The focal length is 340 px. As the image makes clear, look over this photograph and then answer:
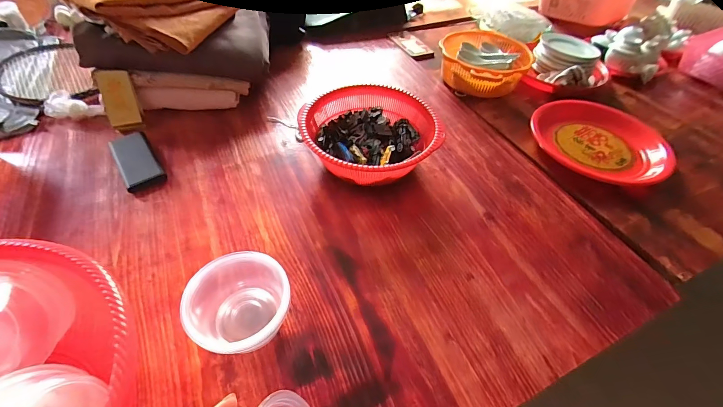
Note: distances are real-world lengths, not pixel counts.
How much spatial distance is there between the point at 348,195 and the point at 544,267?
1.079 ft

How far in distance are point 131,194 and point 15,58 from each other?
22.88 inches

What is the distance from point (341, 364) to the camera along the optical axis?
408 millimetres

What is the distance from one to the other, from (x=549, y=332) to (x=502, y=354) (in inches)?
3.05

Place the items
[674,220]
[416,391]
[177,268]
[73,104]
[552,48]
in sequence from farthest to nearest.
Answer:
[552,48], [73,104], [674,220], [177,268], [416,391]

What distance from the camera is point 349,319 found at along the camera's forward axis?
0.44 meters

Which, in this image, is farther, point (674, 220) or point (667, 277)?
point (674, 220)

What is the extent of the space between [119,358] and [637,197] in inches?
31.00

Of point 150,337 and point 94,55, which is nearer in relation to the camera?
point 150,337

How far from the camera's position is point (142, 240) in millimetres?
508

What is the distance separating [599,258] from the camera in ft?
1.69

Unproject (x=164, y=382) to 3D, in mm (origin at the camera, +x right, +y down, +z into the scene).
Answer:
(-226, 205, 386)

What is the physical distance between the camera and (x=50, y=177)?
0.59m

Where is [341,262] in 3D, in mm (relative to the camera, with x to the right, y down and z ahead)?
(-29, 88, 499)

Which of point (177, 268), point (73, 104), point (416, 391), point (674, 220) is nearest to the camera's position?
point (416, 391)

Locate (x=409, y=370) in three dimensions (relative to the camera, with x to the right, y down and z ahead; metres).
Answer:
(0.058, 0.203, 0.407)

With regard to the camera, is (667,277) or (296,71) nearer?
(667,277)

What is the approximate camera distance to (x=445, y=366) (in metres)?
0.41

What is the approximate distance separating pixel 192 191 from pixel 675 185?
2.927 feet

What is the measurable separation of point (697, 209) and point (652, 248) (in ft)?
0.70

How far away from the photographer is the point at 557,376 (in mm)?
411

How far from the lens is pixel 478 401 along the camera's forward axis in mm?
389

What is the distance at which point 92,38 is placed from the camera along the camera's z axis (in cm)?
61.9
